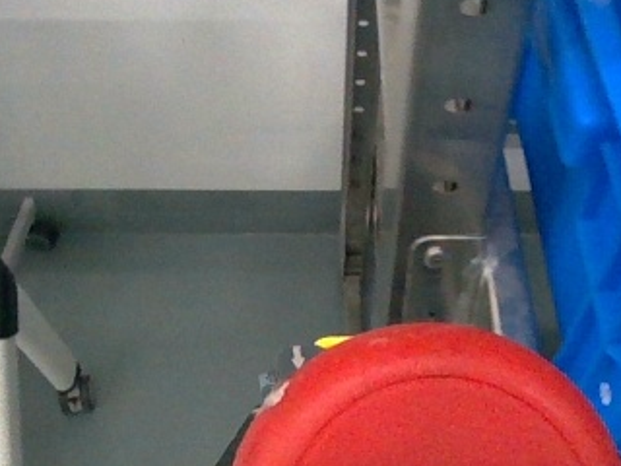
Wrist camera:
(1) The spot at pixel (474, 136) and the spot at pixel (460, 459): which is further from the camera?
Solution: The spot at pixel (474, 136) is the more distant one.
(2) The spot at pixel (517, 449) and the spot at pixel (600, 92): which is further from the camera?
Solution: The spot at pixel (600, 92) is the more distant one.
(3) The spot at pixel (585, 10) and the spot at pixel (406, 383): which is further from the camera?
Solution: The spot at pixel (585, 10) is the more distant one.
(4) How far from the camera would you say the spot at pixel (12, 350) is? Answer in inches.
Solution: 35.5 inches from the camera.
